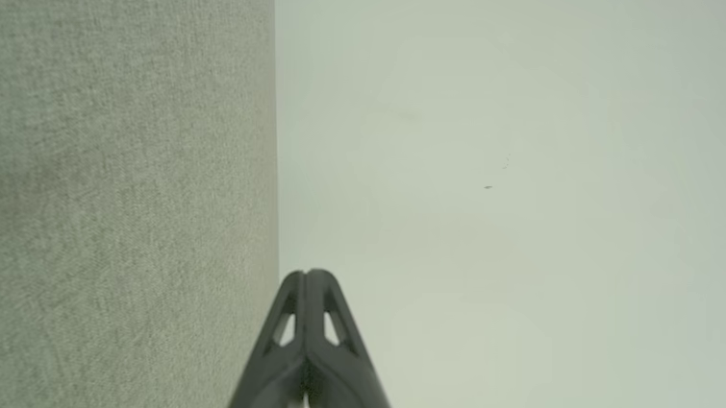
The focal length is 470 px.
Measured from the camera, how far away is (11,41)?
0.103 metres

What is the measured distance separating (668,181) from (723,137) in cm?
6.3

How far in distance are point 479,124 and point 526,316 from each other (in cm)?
23.1

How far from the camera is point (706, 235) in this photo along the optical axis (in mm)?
536

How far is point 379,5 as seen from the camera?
47.9cm

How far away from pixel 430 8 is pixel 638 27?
193 millimetres

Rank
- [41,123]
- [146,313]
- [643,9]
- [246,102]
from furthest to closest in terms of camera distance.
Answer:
[643,9] > [246,102] > [146,313] > [41,123]

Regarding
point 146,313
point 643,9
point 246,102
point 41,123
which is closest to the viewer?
point 41,123

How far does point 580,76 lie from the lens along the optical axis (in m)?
0.487

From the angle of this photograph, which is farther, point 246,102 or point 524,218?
point 524,218

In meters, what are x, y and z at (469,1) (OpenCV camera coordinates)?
(0.099, -0.193, 0.475)

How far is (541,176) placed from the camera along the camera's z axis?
0.514 metres

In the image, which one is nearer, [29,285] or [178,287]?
[29,285]

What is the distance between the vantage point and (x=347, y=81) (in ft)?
1.634

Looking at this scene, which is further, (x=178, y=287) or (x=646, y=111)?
(x=646, y=111)

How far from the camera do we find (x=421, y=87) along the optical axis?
1.622ft

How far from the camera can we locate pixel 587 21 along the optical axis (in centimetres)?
47.7

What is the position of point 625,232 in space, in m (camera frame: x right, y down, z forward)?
(0.275, 0.031, 0.531)

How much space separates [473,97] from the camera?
49.5 cm

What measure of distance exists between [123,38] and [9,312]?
0.095 metres

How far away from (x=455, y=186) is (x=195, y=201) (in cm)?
33.9

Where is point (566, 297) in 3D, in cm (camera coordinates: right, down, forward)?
(22.6, 10.5, 55.3)

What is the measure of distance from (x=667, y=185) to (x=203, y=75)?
0.485 m
